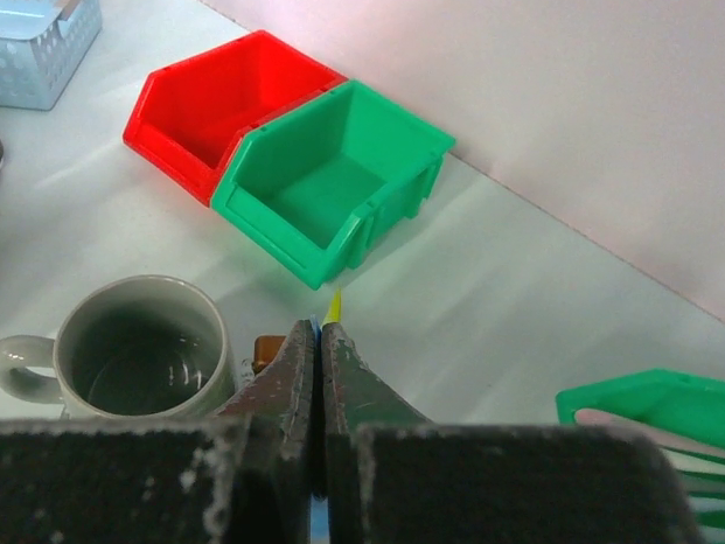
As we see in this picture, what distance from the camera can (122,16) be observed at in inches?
24.56

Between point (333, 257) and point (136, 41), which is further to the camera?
point (136, 41)

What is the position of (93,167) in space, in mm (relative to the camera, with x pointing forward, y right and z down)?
(447, -251, -98)

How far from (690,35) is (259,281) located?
37.8 cm

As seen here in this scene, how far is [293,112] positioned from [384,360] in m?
0.218

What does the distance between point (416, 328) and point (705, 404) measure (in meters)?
0.192

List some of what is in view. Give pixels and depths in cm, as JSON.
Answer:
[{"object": "red bin", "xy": [223, 103], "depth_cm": 50.3}, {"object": "green bin", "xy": [333, 179], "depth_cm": 48.8}]

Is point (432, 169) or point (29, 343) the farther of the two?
point (432, 169)

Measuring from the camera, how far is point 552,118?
1.619 feet

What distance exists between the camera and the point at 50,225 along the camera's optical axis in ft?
1.302

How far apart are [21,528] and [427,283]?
1.348 ft

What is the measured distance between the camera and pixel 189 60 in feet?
1.466

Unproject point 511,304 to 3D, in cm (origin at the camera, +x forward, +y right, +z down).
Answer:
(43.5, 12.4, 2.7)

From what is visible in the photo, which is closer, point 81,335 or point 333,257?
point 81,335

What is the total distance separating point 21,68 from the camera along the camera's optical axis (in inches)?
17.48

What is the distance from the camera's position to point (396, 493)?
0.033 metres

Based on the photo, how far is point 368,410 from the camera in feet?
0.272

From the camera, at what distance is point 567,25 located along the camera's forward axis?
445mm
